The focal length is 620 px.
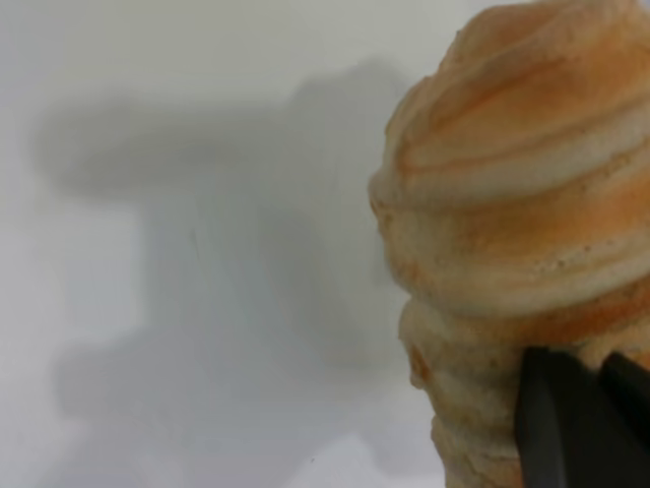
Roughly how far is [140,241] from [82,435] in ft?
0.227

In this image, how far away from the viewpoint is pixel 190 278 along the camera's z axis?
0.696ft

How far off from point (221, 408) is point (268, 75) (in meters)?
0.116

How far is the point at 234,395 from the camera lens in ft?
0.726

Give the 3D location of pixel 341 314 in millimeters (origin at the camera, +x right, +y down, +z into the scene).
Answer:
(4, 23, 225)

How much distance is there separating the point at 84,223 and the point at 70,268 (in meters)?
0.016

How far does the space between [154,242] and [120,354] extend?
4.0 centimetres

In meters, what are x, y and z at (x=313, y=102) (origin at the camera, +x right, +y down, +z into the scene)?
(-0.006, -0.051, 0.211)

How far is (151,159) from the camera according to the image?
0.668 feet

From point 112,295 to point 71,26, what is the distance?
85mm

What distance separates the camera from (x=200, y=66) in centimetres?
20.2

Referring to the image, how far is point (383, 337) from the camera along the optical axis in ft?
0.753

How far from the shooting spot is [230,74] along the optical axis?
0.204 metres

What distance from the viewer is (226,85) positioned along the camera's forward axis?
20.5 centimetres

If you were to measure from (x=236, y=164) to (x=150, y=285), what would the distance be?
5.0 centimetres

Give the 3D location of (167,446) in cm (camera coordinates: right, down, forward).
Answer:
(-5.8, 6.8, 21.9)

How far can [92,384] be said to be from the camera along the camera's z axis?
21.1 cm

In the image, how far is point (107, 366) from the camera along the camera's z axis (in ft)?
0.692
